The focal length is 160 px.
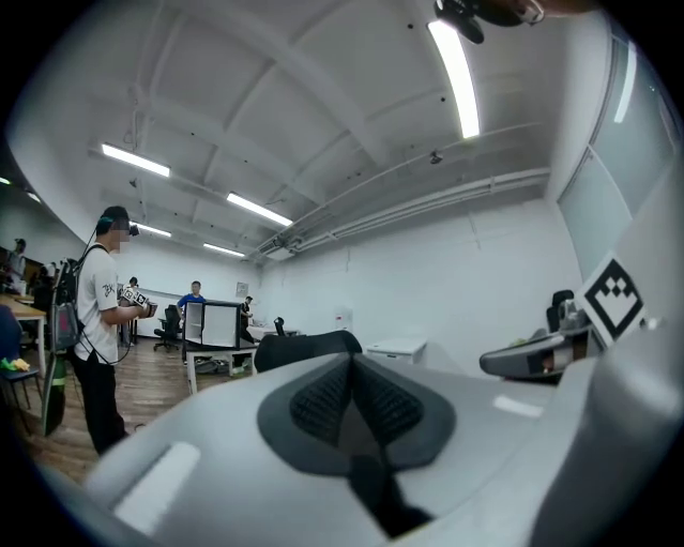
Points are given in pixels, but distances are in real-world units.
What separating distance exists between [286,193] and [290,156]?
0.93 metres

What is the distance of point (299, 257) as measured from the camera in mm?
4718

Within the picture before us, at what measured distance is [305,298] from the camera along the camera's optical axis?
4.13 m

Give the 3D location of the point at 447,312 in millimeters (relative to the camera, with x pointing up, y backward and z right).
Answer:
(-583, -2124, 1585)

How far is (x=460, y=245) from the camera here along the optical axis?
2.19 meters

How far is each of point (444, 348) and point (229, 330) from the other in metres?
2.77

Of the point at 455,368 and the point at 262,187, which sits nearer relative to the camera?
the point at 455,368

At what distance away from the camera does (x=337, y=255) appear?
12.379 ft

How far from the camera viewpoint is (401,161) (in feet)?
8.05

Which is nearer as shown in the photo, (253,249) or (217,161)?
(217,161)

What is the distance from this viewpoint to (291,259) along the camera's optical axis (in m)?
4.94

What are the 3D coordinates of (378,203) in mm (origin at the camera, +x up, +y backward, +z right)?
(1469, -3188, 762)

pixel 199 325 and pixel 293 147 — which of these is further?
pixel 293 147

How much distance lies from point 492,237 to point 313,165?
10.721 ft

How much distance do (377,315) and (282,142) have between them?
3.39 m

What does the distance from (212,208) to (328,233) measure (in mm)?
2967

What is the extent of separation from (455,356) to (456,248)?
1.66m

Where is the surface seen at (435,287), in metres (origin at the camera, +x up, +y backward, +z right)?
(-0.223, -2.331, 1.470)

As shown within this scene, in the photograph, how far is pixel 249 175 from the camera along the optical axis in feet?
8.55

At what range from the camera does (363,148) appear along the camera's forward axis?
7.444 ft

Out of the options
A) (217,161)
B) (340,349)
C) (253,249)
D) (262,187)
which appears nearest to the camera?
(340,349)

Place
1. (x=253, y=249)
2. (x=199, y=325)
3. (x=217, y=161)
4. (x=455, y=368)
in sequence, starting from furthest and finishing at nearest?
1. (x=253, y=249)
2. (x=217, y=161)
3. (x=455, y=368)
4. (x=199, y=325)

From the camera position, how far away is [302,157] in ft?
8.04
